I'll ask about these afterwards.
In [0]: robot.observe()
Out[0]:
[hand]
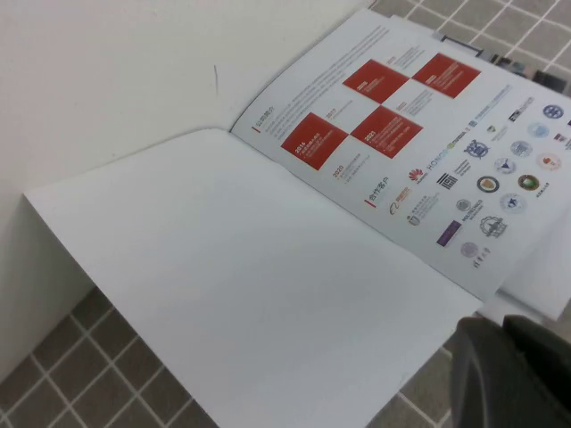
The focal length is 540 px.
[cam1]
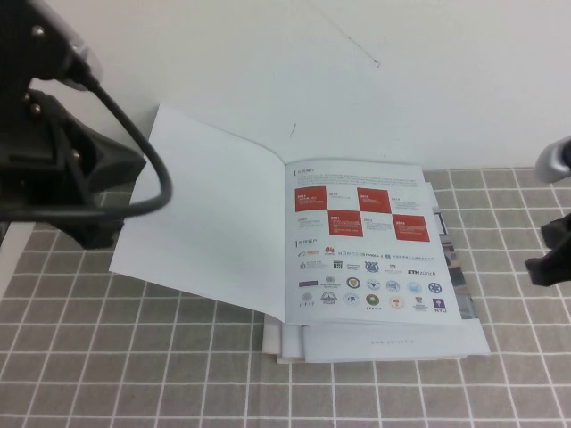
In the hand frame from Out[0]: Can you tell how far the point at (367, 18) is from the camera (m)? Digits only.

0.598

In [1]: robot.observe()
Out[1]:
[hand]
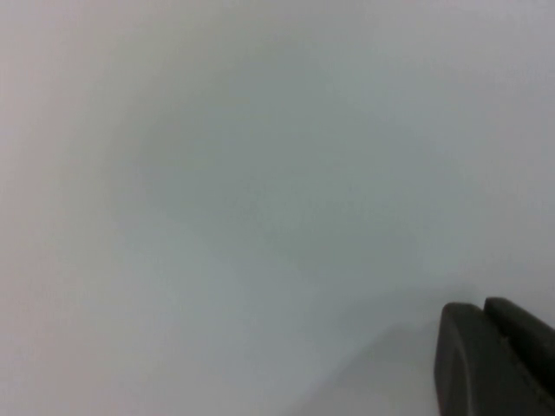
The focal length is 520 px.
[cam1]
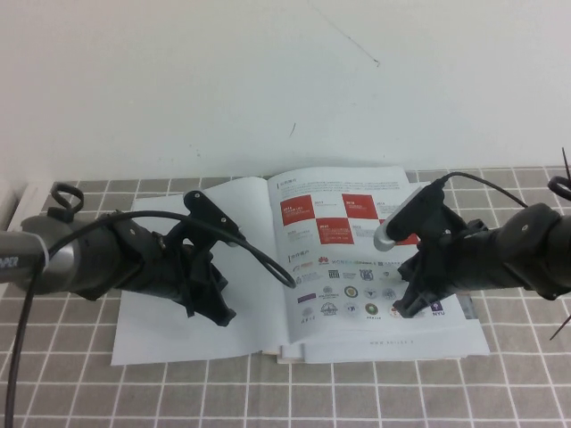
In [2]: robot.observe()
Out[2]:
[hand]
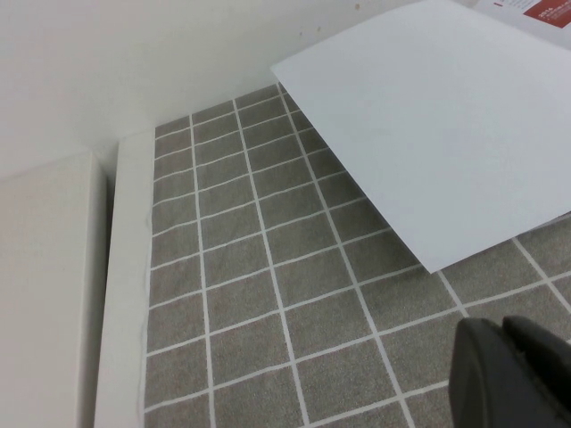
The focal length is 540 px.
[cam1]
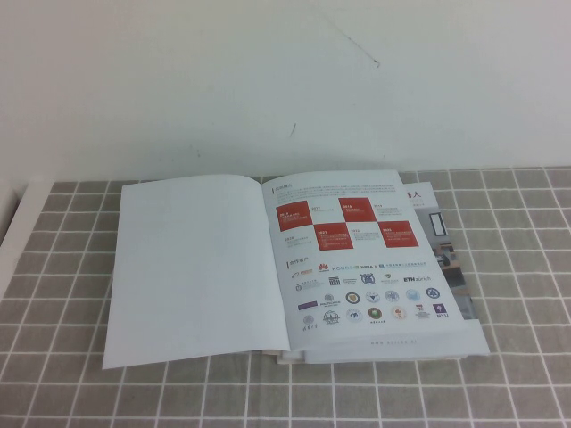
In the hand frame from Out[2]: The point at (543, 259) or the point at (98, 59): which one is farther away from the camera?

point at (98, 59)

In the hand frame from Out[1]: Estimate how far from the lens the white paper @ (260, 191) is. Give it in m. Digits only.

0.124

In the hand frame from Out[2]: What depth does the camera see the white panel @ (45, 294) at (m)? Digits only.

0.448

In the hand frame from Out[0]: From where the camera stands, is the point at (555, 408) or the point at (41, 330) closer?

point at (555, 408)

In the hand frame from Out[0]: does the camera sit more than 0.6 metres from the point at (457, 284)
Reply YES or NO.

NO

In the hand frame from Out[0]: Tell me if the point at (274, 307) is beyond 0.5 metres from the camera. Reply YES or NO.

NO

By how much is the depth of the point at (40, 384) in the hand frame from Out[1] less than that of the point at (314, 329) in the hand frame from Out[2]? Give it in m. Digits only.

0.209

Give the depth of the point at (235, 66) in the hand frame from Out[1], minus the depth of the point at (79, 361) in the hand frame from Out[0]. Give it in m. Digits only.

-0.392

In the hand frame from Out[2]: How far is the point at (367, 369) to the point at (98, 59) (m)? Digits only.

0.417

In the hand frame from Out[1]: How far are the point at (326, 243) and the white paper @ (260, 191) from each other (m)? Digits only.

0.020

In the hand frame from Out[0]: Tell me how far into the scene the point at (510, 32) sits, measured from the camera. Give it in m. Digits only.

0.552

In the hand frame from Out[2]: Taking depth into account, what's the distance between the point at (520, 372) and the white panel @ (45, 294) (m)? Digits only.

0.431

